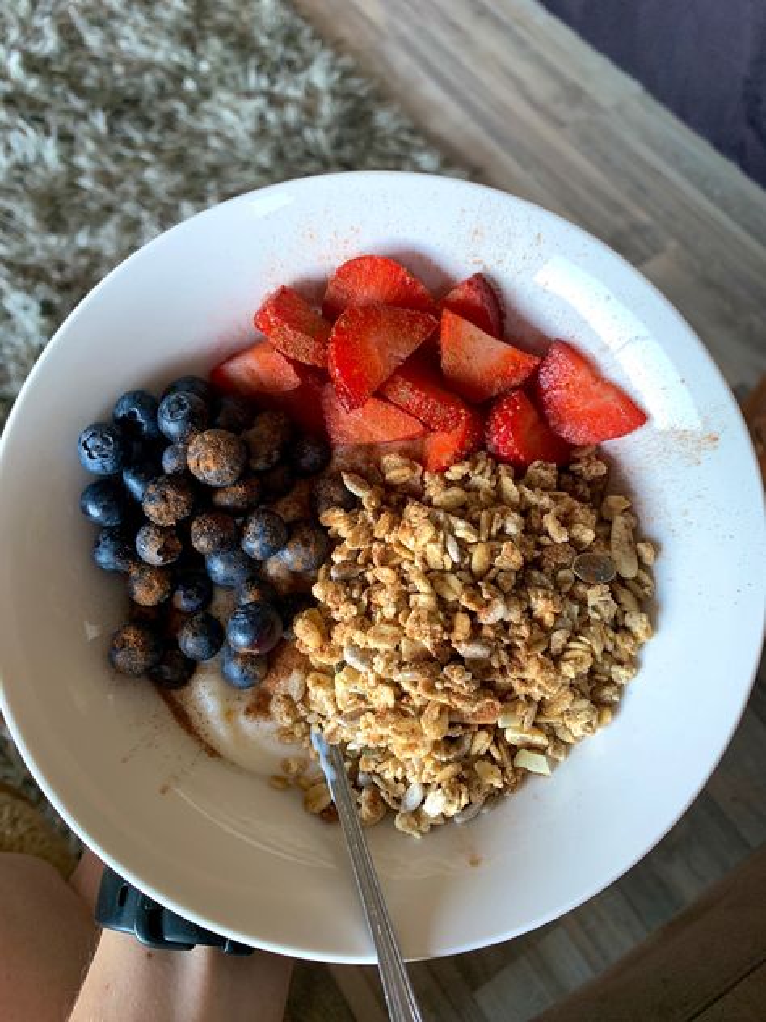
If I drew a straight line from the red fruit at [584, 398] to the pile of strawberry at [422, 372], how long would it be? It's about 44 mm.
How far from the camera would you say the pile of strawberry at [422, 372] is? 382 mm, roughly.
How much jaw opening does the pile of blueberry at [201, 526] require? Around 67 mm across.
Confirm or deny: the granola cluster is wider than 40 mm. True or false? True
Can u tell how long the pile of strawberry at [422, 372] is It's 115 mm long.
